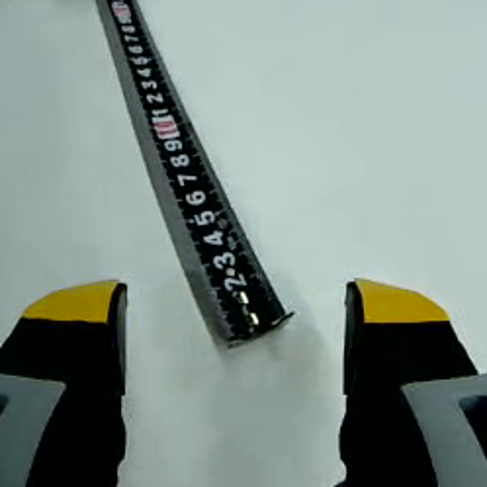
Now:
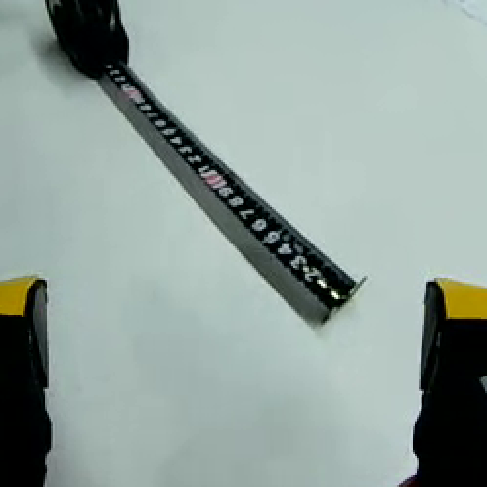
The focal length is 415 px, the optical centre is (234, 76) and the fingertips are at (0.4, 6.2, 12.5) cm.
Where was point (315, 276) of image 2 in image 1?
[238, 286]
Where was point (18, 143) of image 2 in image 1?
out of view
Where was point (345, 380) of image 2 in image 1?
[253, 419]
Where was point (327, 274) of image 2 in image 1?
[253, 288]
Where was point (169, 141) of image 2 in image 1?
[134, 72]
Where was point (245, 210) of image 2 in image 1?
[186, 174]
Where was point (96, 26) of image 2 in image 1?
out of view
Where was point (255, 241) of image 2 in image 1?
[180, 217]
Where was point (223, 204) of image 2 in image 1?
[163, 161]
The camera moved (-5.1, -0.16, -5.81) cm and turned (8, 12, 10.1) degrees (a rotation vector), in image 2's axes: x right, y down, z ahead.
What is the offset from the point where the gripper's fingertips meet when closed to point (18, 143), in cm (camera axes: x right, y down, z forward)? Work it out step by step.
In image 1: out of view, so can't triangulate
Depth ≈ 26.0 cm
Right of the camera ≈ -15.1 cm
Down from the camera ≈ 4.7 cm
From the fingertips = (right, down, depth) − fingertips = (-15.1, 4.7, 26.0) − (0.4, 6.2, 12.5) = (-15.5, -1.5, 13.5) cm
Between the fingers? no
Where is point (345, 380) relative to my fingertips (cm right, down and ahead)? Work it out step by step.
In image 1: (253, 419)
Lens distortion: too large to triangulate
Depth ≈ 14.7 cm
Right of the camera ≈ 5.0 cm
Down from the camera ≈ 13.9 cm
From the fingertips = (right, down, depth) − fingertips = (5.0, 13.9, 14.7) − (0.4, 6.2, 12.5) = (4.6, 7.7, 2.2) cm
Between the fingers? no
